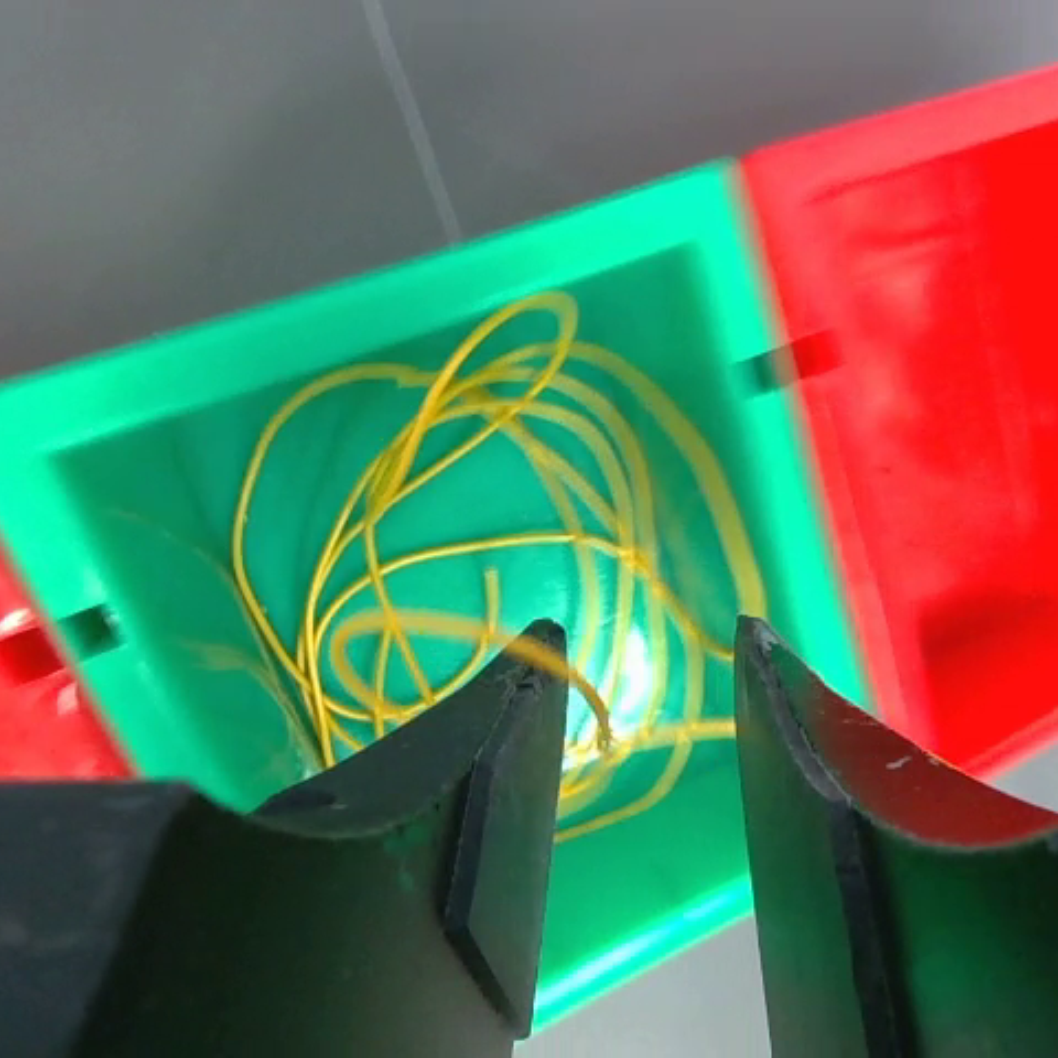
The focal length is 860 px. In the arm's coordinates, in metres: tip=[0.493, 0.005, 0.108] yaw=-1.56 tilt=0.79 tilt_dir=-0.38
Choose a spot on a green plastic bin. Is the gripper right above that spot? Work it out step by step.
Green plastic bin: pixel (69, 474)
Where the gripper would land: (535, 557)
Offset right in the picture ≈ -0.087 m
Offset up in the picture ≈ 0.032 m
Picture right, in the arm's axes = (cos(yaw), sin(yaw)) = (cos(-1.56), sin(-1.56)) = (0.011, -1.000)
Picture up, in the arm's axes = (-sin(yaw), cos(yaw)) = (1.000, 0.011)
Move = offset right × picture right + offset up × picture up = -0.087 × (0.011, -1.000) + 0.032 × (1.000, 0.011) = (0.031, 0.087) m
New position = tip + move = (0.493, 0.005) + (0.031, 0.087) = (0.524, 0.092) m
Distance to move = √(0.031² + 0.087²) = 0.092 m
Lined up (within 0.02 m)? 0.092 ≥ 0.02, so no
